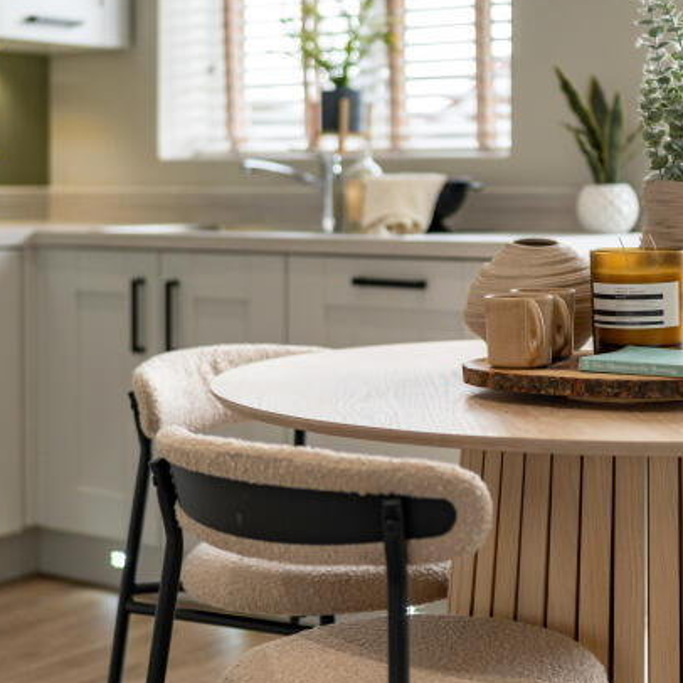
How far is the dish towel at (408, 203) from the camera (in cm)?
402.2
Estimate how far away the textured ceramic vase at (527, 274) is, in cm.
221.0
